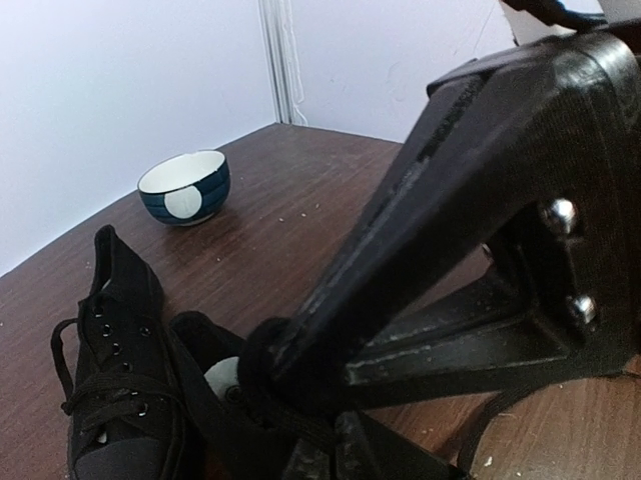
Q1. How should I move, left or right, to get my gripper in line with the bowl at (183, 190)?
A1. left

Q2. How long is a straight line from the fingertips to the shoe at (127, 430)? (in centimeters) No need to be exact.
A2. 12

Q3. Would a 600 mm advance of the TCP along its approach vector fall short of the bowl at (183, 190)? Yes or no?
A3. no

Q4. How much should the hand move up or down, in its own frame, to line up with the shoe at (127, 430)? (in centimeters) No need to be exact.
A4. 6 down

